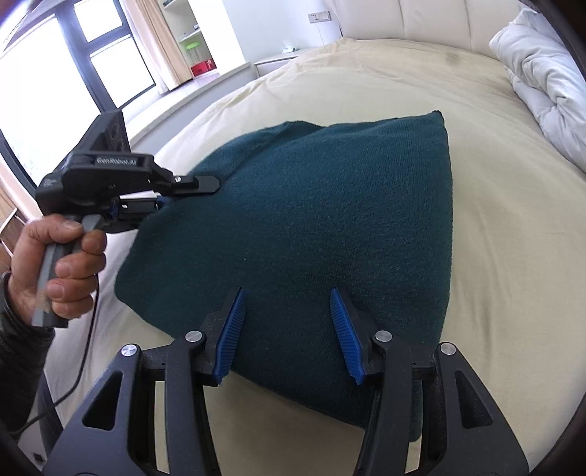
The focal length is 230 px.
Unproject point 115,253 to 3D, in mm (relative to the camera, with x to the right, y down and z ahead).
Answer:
(-230, 24, 238)

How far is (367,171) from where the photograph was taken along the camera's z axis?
0.502 feet

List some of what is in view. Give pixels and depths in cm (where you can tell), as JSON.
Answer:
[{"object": "bedsheet", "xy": [513, 256]}, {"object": "teal garment", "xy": [314, 227], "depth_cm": 14.2}]

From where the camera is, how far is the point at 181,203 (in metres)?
0.196

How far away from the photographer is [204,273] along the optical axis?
5.93 inches

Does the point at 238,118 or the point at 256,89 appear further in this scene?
the point at 256,89

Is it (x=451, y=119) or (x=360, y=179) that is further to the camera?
(x=451, y=119)

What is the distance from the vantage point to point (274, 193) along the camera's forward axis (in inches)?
6.61

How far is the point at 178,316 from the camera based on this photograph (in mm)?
142

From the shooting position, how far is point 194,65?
1.547 meters

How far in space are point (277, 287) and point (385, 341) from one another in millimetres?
72

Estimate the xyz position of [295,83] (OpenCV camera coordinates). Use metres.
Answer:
(0.017, -0.368, 0.462)

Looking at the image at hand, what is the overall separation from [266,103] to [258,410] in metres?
0.477

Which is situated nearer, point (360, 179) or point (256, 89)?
point (360, 179)

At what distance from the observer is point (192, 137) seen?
395 mm

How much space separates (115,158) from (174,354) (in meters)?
0.153

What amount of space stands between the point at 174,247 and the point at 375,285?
0.504 feet

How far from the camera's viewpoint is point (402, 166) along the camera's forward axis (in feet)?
0.477
